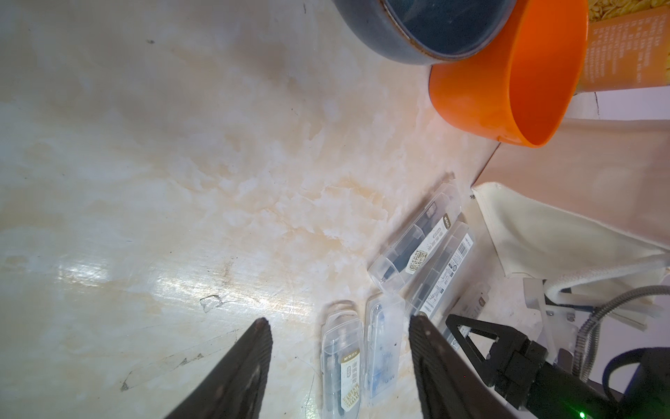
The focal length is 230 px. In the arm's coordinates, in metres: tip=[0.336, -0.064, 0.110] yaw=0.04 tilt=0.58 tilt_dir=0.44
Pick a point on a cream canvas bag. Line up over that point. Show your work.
Cream canvas bag: at (543, 232)
Where the gripper would land: (271, 243)
Offset right in the picture: about 0.294 m
Offset up in the picture: about -0.030 m (measured parallel to the ground, though from here the point appears above the landing spot)
Picture right, in the arm's axes = (cos(yaw), sin(yaw)) = (cos(0.04), sin(0.04)) = (0.999, 0.040)
Picture up, in the arm's axes = (-sin(yaw), cos(yaw)) = (-0.040, 0.999)
Move = offset right * picture right + offset up * picture up = 0.294 * (0.999, 0.040) + (-0.030) * (-0.040, 0.999) = (0.295, -0.018) m
Target = tip + move = (0.336, -0.064) + (0.295, -0.018) = (0.631, -0.082) m
Distance to move = sqrt(0.295^2 + (-0.018)^2) = 0.296 m
Lined up before moving (within 0.02 m)? 0.296 >= 0.02, so no
